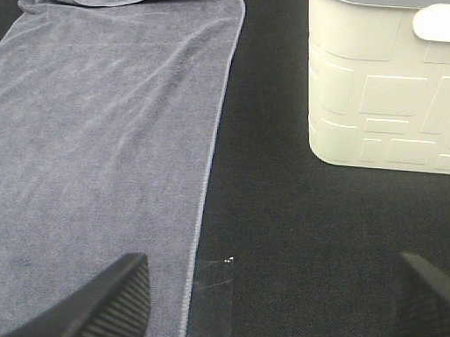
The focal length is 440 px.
| gripper-frame in-plane fingertip move to the cream bin at (427, 81) (cm; positive means right and down) | [+12.7, -1.5] |
| the cream bin at (427, 81) camera depth (cm) | 34.0 |
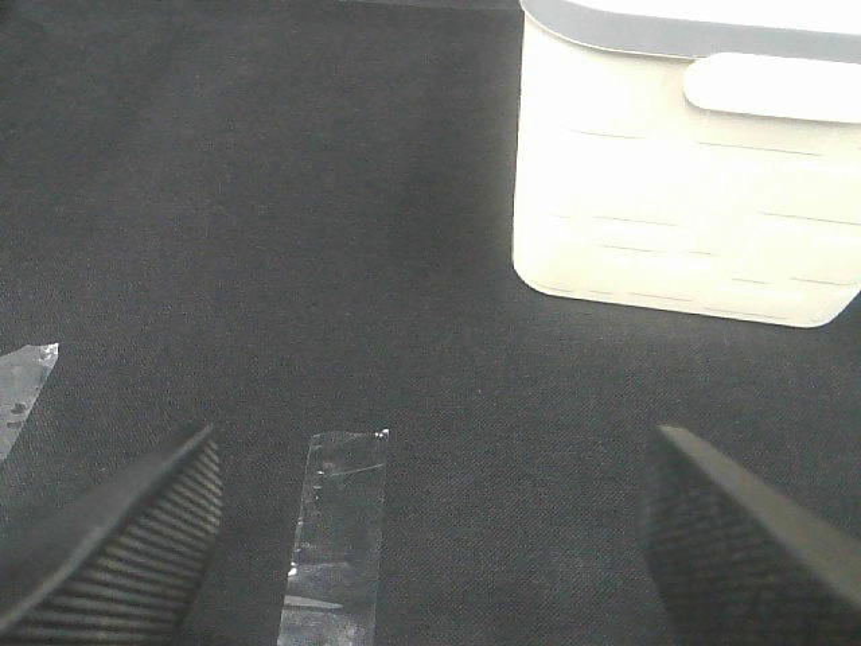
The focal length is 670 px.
| gripper-frame in-plane fingertip move to the white bin at (686, 175) (cm; positive means right and down) | [+13.4, -0.9] |
| the white bin at (686, 175) camera depth (cm) | 34.1 |
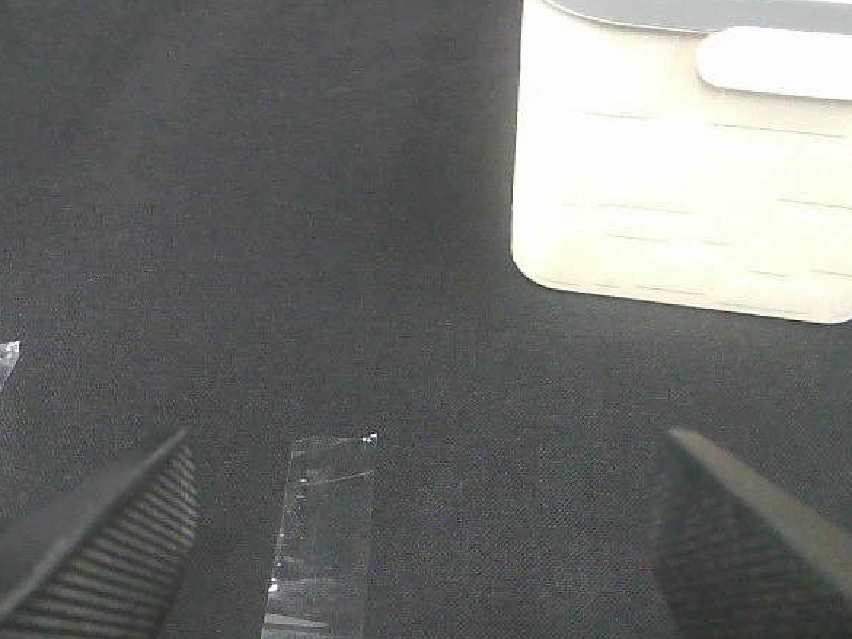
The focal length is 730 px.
| gripper-frame in-plane fingertip move to the white bin at (686, 157) (cm; use signs: + is right and down) | [+12.8, -1.0] |
| the white bin at (686, 157) camera depth (cm) | 34.1 |
